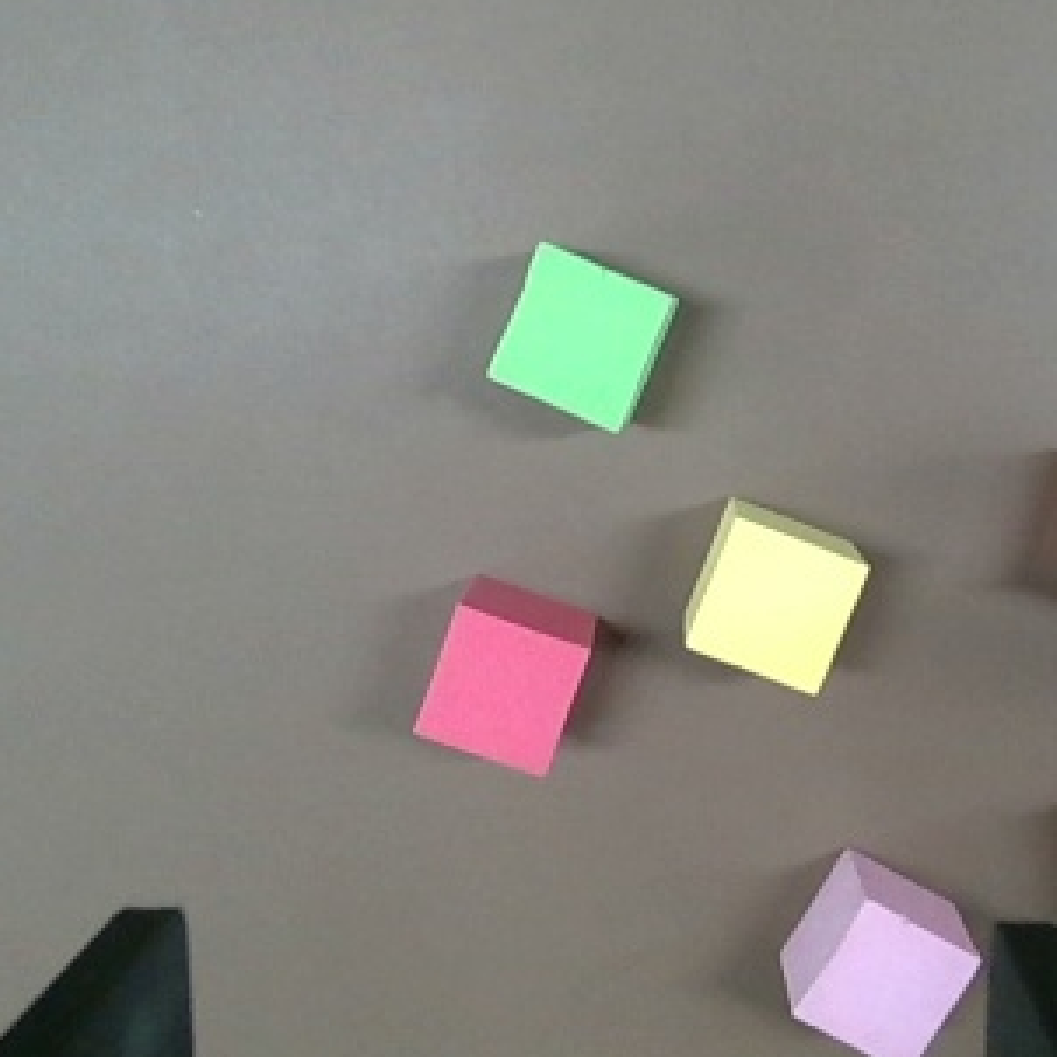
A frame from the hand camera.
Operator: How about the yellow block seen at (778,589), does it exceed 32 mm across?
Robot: yes
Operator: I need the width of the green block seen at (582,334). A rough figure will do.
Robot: I'd estimate 60 mm.
